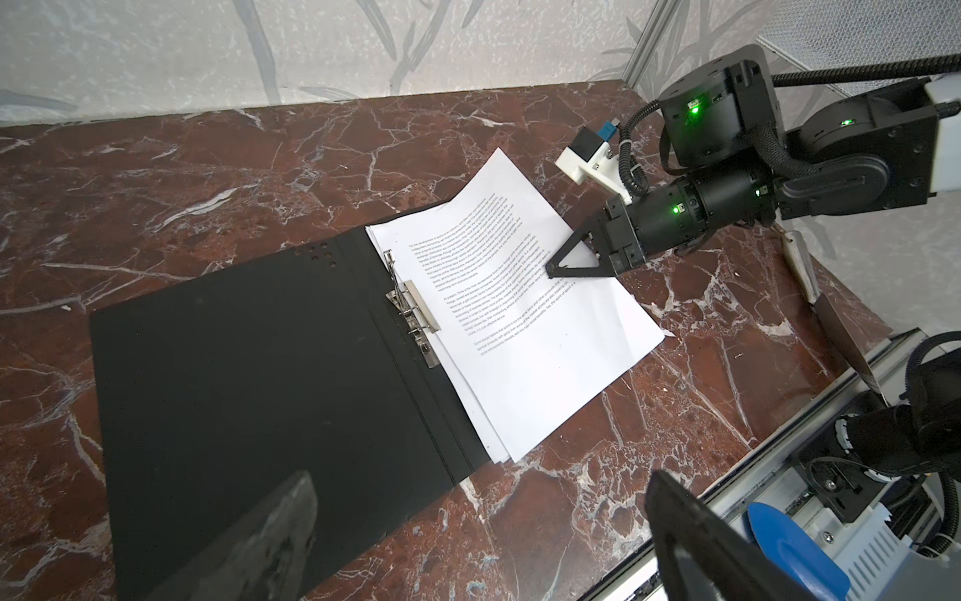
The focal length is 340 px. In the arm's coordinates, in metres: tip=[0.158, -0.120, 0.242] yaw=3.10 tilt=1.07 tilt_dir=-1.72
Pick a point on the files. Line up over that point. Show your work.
Files: pixel (519, 333)
Spot straight below the gripper: (421, 528)
Error right in the picture ≈ 0.100 m
Error up in the picture ≈ 0.181 m
Picture right, in the arm's axes = (cos(yaw), sin(yaw)) = (cos(3.10), sin(3.10)) = (-0.999, 0.042)
Picture up, in the arm's axes = (-sin(yaw), cos(yaw)) = (-0.042, -0.999)
Move = error right · picture right + error up · picture up = 0.100 · (-0.999, 0.042) + 0.181 · (-0.042, -0.999) = (-0.108, -0.177) m
Goal = tip + move = (0.158, -0.120) + (-0.108, -0.177) = (0.050, -0.297) m
Distance to move = √((-0.108)² + (-0.177)²) = 0.207 m
Lined up before moving (within 0.02 m)? 0.207 ≥ 0.02, so no
